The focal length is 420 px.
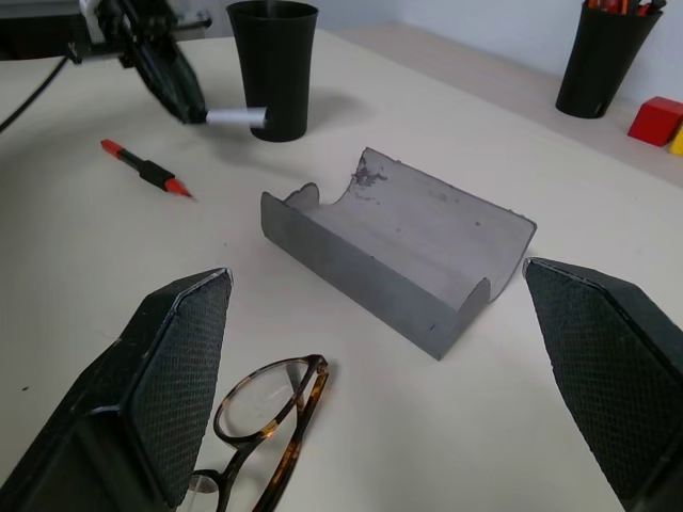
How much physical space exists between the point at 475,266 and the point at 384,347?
9.5cm

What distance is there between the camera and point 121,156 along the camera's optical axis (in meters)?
0.37

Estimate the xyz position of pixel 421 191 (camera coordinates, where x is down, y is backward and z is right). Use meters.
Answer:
(-0.047, -0.313, 0.061)

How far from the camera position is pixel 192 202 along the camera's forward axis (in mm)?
333

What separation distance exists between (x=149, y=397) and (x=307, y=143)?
1.254ft

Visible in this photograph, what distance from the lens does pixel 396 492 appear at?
0.577 feet

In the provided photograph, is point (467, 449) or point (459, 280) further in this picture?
point (459, 280)

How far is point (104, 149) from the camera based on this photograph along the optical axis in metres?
0.39

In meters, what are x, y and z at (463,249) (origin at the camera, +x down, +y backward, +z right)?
(-0.005, -0.293, 0.086)

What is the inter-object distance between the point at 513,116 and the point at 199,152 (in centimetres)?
36.2

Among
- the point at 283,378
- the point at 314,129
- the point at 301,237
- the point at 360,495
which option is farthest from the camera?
the point at 314,129

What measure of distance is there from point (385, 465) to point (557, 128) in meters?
0.45

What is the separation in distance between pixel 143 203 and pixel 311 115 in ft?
0.72

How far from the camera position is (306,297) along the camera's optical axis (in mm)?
262

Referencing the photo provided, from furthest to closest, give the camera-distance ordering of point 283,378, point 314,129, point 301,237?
point 314,129, point 301,237, point 283,378

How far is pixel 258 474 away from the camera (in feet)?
0.59

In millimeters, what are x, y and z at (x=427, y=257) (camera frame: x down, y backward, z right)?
(1, -295, 62)

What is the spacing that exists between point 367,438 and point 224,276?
0.442 ft

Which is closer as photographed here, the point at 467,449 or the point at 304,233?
the point at 467,449

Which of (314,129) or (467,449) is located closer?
(467,449)

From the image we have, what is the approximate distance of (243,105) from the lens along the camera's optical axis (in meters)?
0.48

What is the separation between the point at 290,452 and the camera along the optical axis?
0.18 m

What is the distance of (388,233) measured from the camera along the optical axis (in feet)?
1.03
